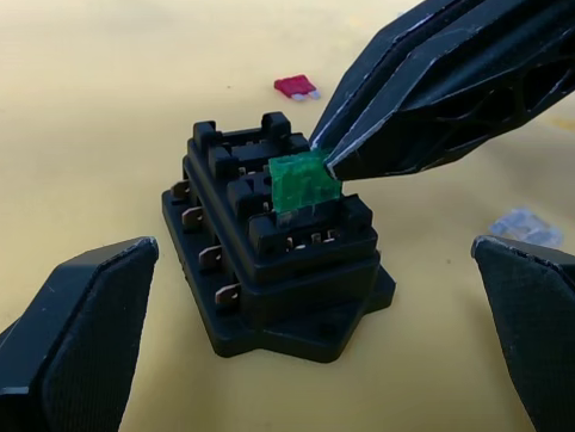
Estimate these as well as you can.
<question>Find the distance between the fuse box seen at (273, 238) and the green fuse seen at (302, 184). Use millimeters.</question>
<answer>14 mm</answer>
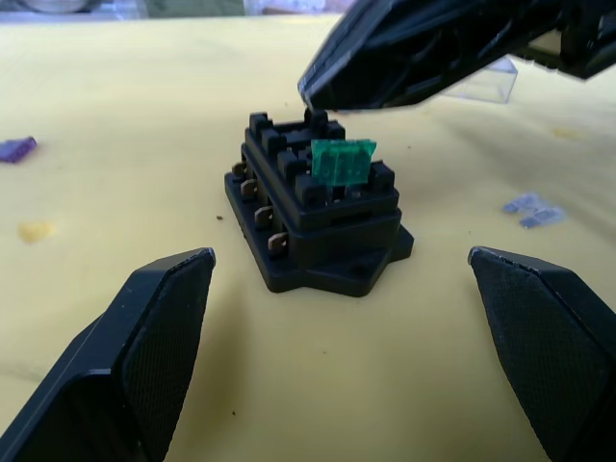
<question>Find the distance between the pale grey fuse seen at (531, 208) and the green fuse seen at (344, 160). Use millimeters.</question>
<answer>103 mm</answer>
